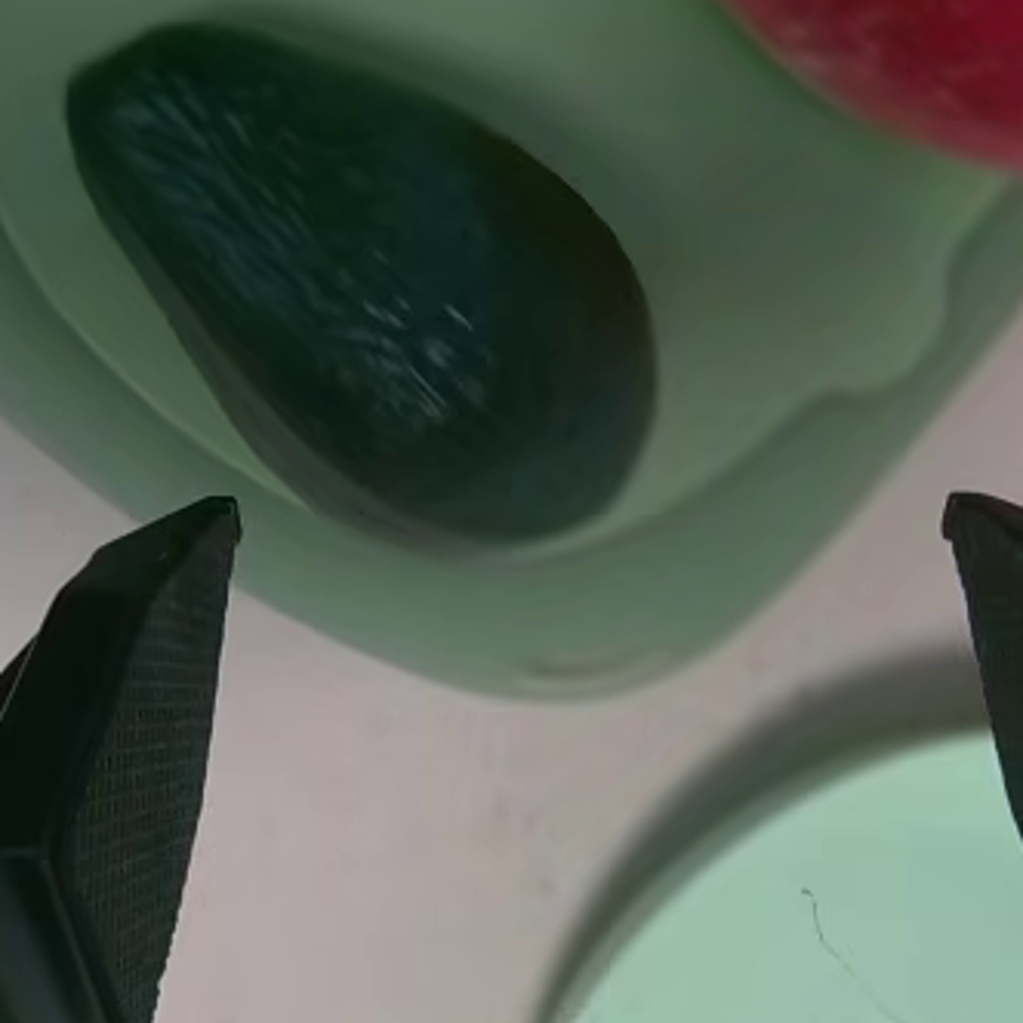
Query: 110 millimeters of clearance, enough for the avocado?
[A] No
[B] Yes
Result: [B]
Query: At what distance from the camera does the avocado appear?
[A] 102 millimeters
[B] 257 millimeters
[C] 162 millimeters
Result: [C]
Query: Give the true size of the avocado along its longest axis.
[A] 16 millimeters
[B] 88 millimeters
[C] 29 millimeters
[D] 50 millimeters
Result: [B]
